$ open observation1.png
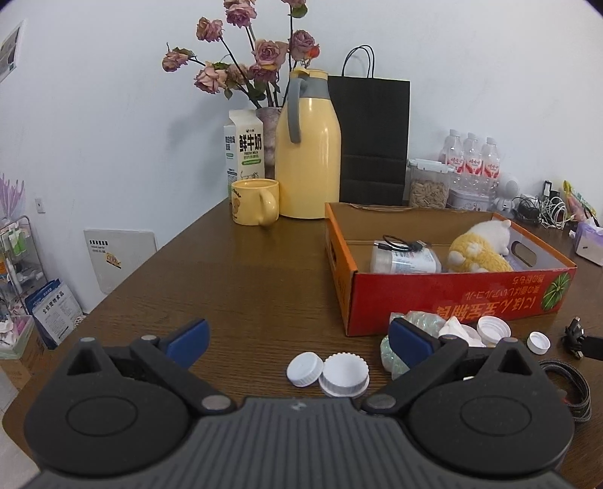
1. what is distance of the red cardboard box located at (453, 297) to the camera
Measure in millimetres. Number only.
238
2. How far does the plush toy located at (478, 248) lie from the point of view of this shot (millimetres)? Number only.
303
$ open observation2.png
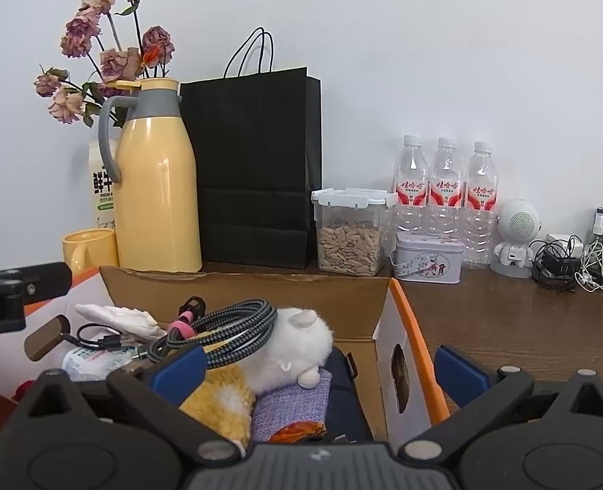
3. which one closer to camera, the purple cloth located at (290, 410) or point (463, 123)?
purple cloth located at (290, 410)
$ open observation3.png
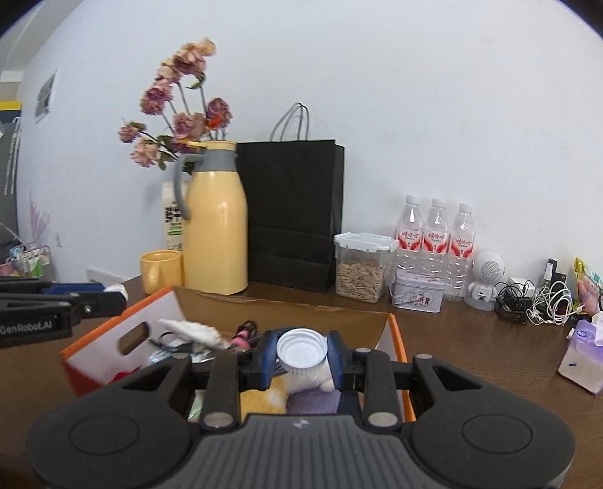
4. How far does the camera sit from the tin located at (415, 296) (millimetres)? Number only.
528
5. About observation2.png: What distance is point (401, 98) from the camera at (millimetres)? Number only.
582
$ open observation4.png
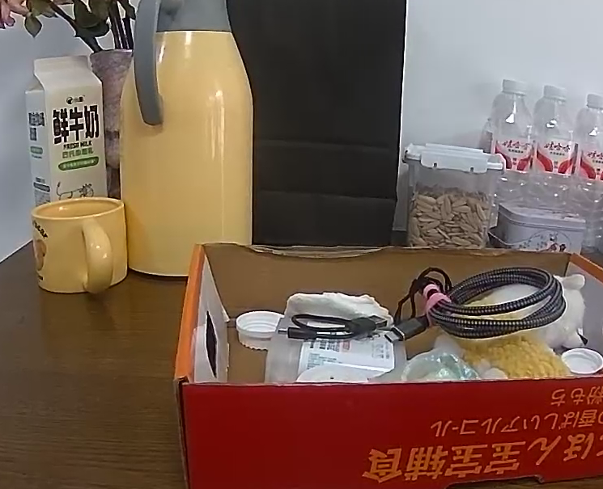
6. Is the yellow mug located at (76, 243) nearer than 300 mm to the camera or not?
No
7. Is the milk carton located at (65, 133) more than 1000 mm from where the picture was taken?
No
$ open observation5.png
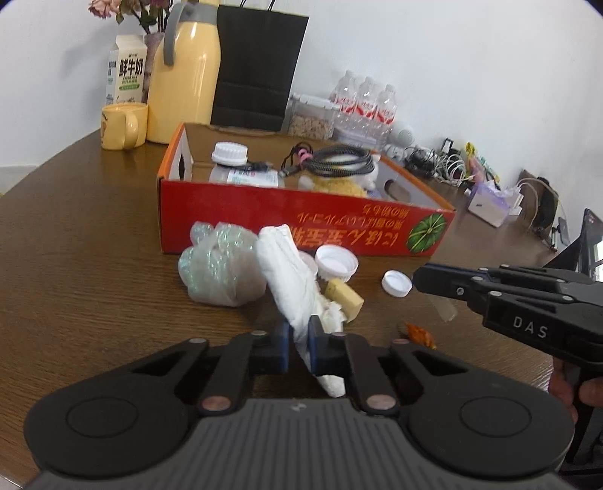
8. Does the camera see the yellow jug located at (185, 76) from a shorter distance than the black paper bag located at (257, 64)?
Yes
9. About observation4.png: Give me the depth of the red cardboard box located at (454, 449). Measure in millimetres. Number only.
278
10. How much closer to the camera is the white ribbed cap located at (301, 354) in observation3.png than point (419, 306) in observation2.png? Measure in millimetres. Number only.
305
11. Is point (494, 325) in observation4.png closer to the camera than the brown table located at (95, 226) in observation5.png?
No
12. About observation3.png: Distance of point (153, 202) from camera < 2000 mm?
Yes
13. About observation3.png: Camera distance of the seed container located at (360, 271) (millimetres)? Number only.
555
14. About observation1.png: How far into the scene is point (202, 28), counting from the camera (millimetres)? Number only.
461
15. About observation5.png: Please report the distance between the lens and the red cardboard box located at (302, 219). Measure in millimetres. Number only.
247
